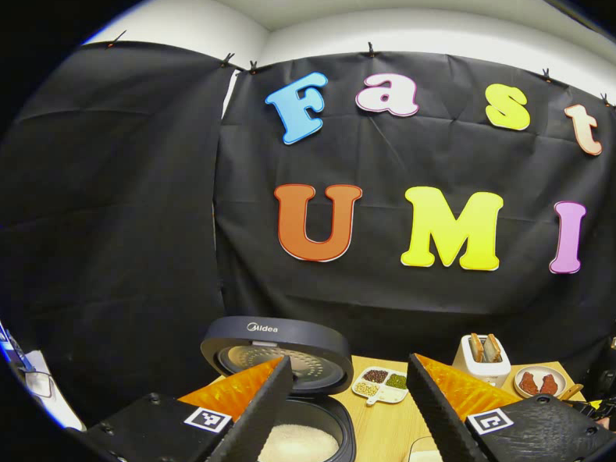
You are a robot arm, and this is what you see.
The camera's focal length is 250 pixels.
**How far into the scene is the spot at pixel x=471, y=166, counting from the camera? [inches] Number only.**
26.8

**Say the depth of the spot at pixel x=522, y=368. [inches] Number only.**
16.4

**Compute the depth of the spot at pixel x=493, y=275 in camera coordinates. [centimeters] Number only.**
64.6

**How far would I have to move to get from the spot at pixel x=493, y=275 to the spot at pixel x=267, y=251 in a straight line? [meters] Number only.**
0.804

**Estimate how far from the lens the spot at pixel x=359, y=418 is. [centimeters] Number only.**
41.1

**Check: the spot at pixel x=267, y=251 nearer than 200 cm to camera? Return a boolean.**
True

